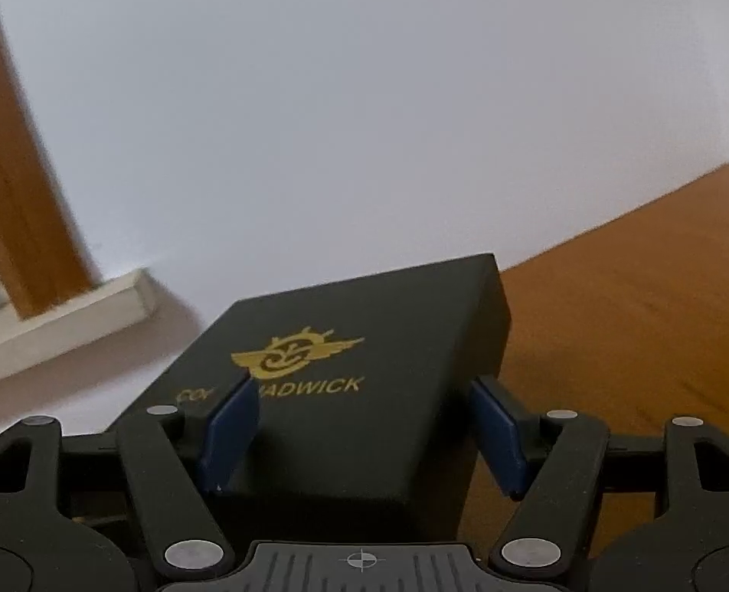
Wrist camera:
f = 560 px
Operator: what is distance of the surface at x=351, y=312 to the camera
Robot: About 18.9 centimetres
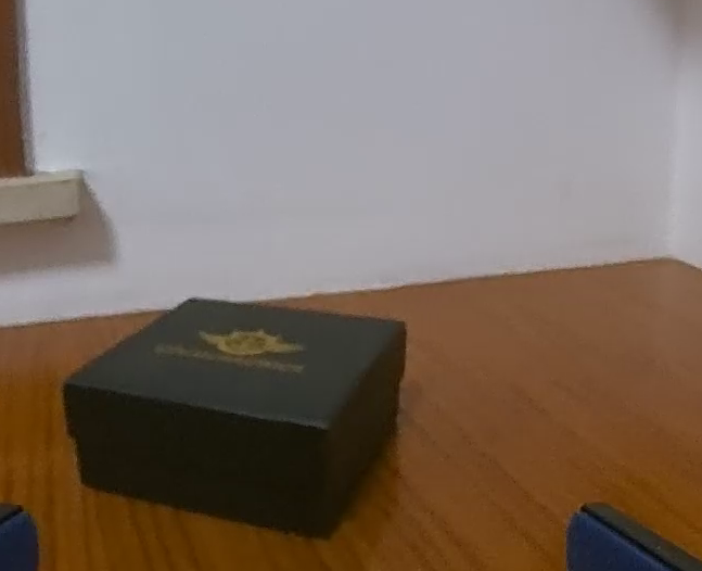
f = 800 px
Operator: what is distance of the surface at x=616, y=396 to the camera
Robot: About 47.4 centimetres
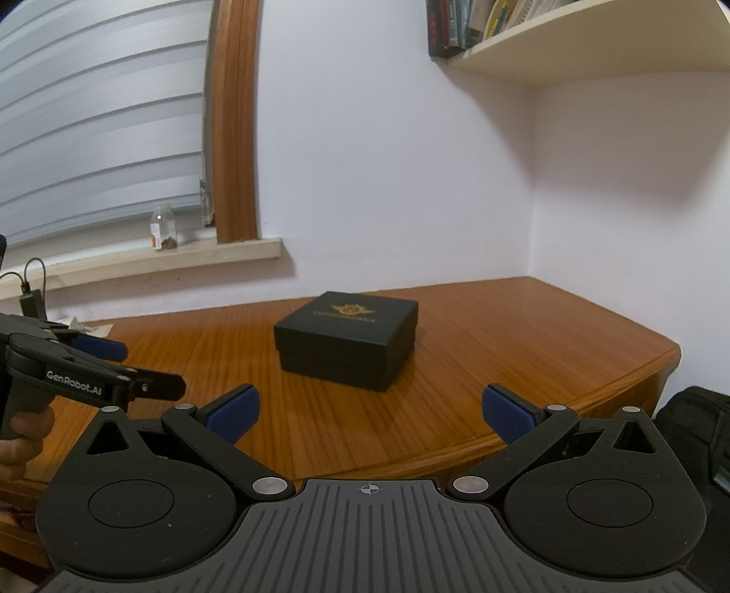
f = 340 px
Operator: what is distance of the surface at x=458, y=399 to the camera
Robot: About 32.5 centimetres
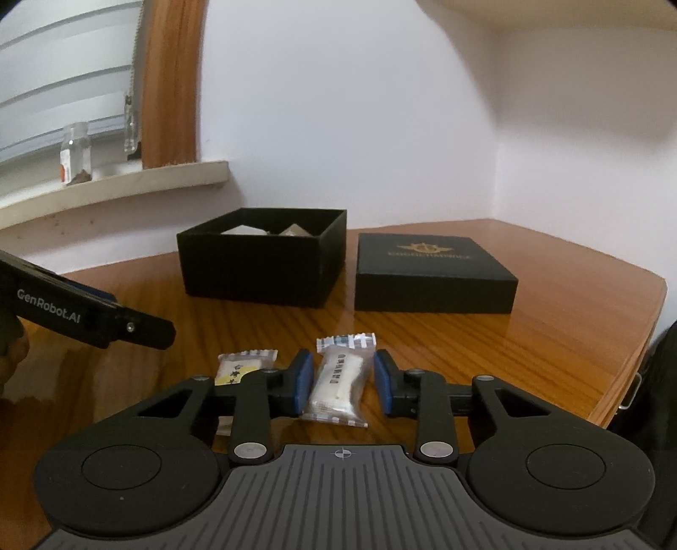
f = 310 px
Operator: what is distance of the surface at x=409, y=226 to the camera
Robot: About 53.3 centimetres
